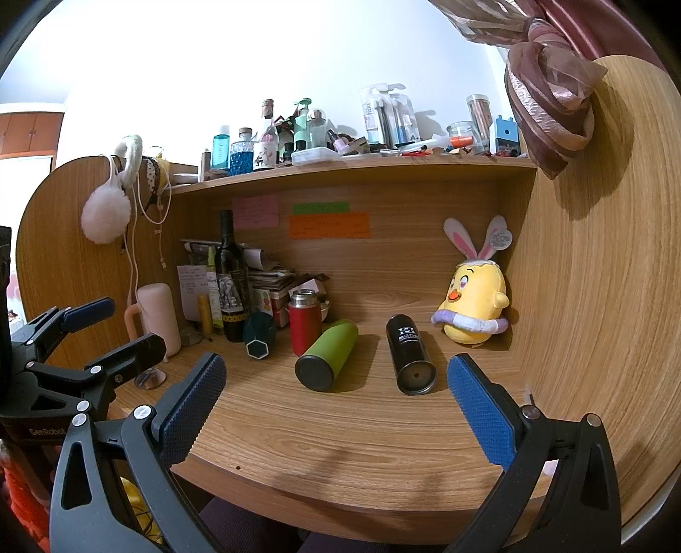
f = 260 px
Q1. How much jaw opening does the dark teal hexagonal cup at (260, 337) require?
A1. Approximately 2.7 inches.

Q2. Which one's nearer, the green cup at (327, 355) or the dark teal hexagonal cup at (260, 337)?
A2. The green cup.

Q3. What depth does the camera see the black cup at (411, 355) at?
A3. Approximately 14.9 inches.

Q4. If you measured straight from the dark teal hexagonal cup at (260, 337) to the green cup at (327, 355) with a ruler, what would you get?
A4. Approximately 6.4 inches.

